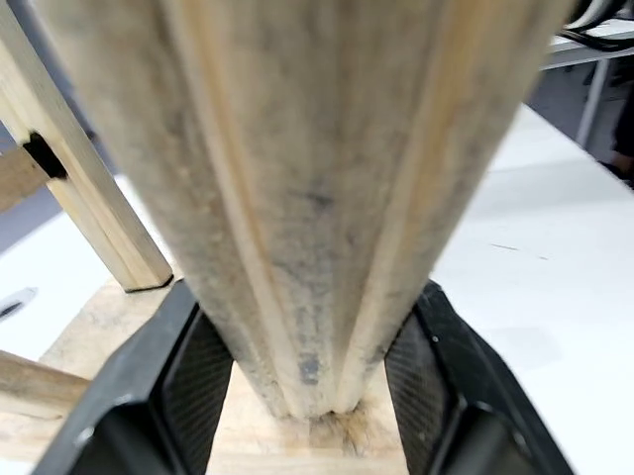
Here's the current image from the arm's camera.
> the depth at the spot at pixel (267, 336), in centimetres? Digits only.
6.8
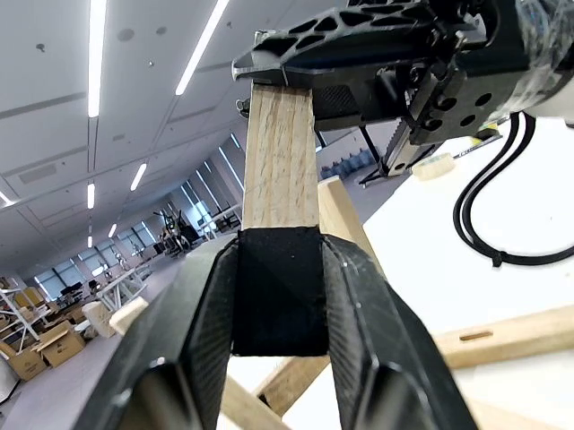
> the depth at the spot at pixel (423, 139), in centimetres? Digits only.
13.4
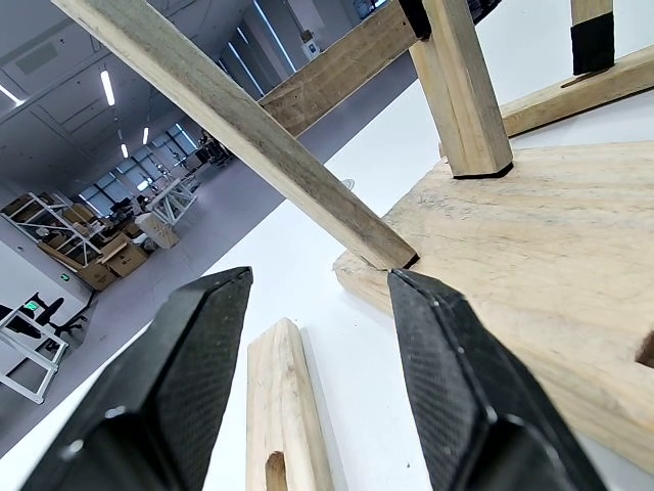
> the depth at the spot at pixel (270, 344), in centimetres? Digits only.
20.9
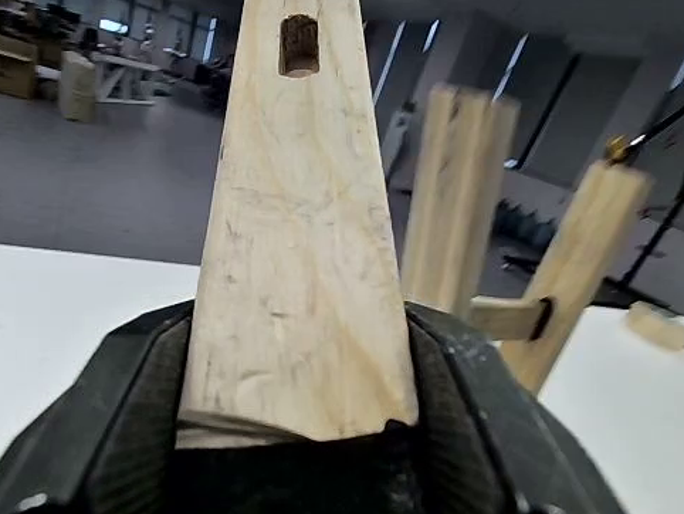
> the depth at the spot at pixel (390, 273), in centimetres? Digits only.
8.6
